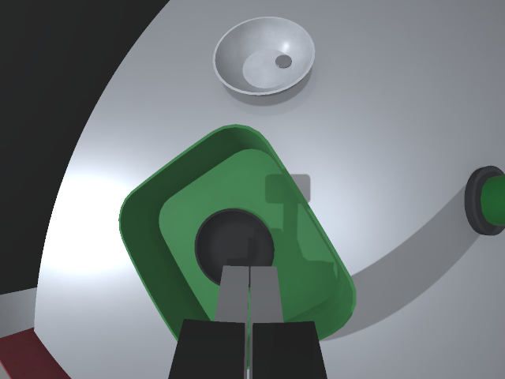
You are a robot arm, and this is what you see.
* **estimated depth of the bowl at (233, 242) (m):** 0.263
* **the coin at (283, 61) target offset from fingertips (m; use signs: + is right and down and forward):** 0.041, -0.143, 0.210
* **fingertips → the bin at (213, 187) (m):** 0.166
* **nearest to tool tip (pixel (413, 170) vs the bowl at (259, 54)):** pixel (413, 170)
* **end effector tip to pixel (358, 212) distance (m):** 0.171
